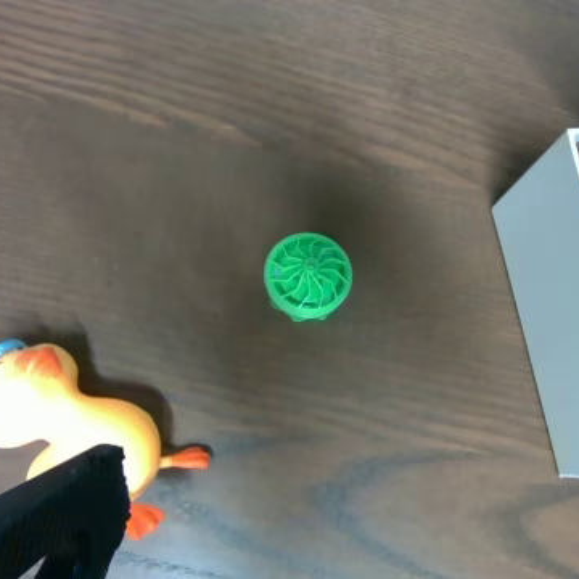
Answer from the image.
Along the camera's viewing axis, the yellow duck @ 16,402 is 0.241 meters out.
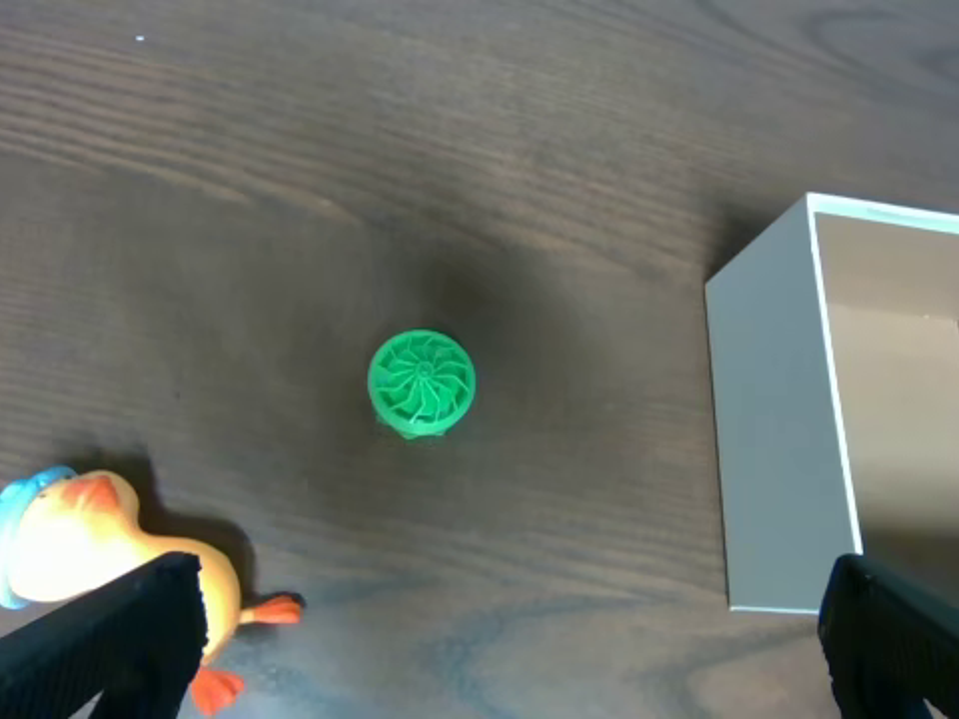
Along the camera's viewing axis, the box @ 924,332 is 0.416 meters out.
